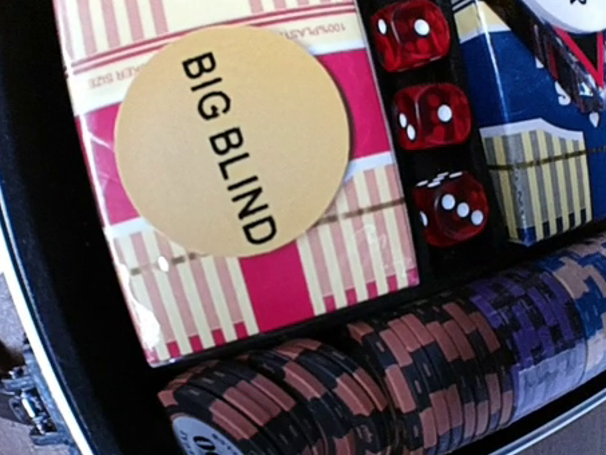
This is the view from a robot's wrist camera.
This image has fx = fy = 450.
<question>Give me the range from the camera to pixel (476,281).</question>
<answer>4.4 in</answer>
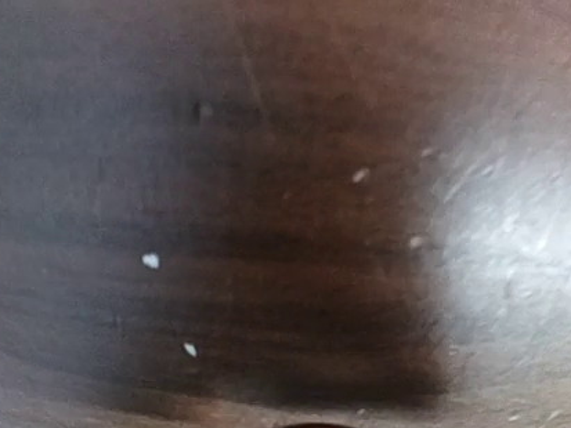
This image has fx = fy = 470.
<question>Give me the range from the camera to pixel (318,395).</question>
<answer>4.0 in</answer>
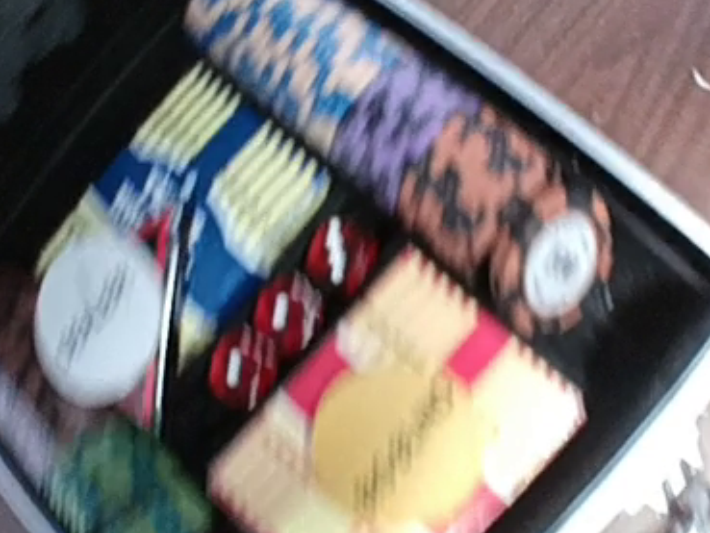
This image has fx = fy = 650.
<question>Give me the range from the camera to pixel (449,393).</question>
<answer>6.6 in</answer>
